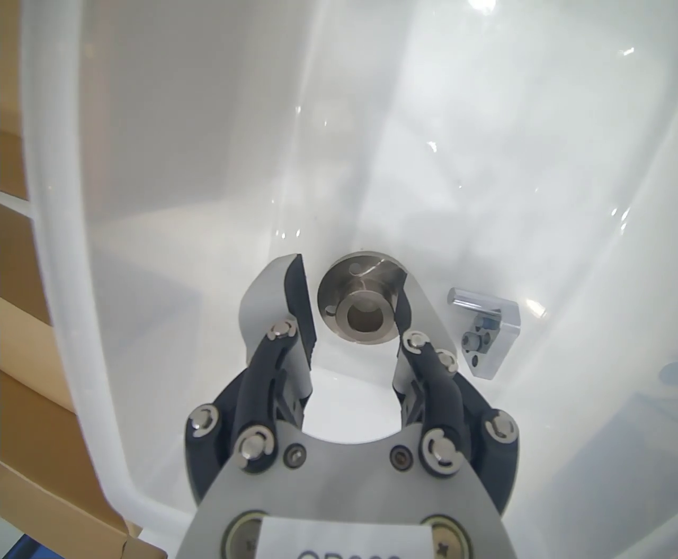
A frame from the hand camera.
[request] What distance is the flanged metal bushing at column 360, row 309 from the camera at, in inches?
[reply] 5.0
[request] Please report the distance between the lens and the small silver bracket block at column 487, row 333. Use inches.
[reply] 5.2
[request] Depth to point column 359, row 133, please. Use inches.
[reply] 4.5
[request] Distance from point column 425, row 156 to the flanged metal bushing at column 360, row 309, in inches?
[reply] 3.1
[request] How much distance separates the camera from point column 532, row 218, in inches?
[reply] 4.7
[request] Camera-to-point column 364, row 85 range, in inches?
[reply] 4.2
[request] Under 10in from the camera, point column 425, row 156?
[reply] Yes.
[request] What's the camera depth reading for point column 605, row 191, in inches?
[reply] 4.4
